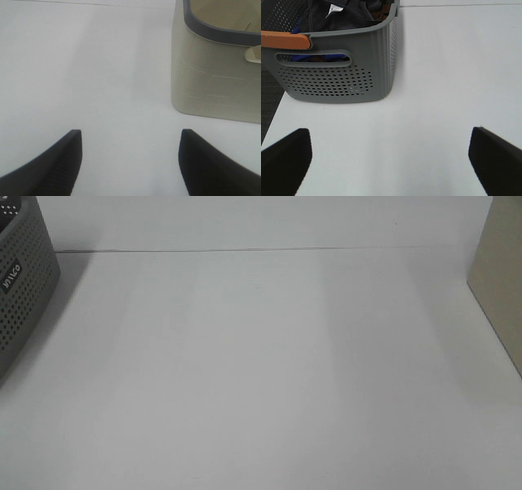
(1) Sideways adjustment for the grey basket at 342,82? Tell me briefly.
Solution: Estimate: 8.5 centimeters to the left.
(2) From the wrist cam's point of view, where is the dark towel at 353,16 relative to the gripper's aim, horizontally and vertically? Tell me briefly.
Solution: Approximately 7.5 centimeters to the left and 6.5 centimeters up.
(3) What's the along-axis gap between the gripper tips and the dark towel at 353,16? Answer in a sentence.
Solution: I'd say 35.8 centimeters.
(4) What's the forward offset of the grey basket at 342,82 from the fingertips along the tool axis? Tell me briefly.
Solution: 25.1 centimeters forward.
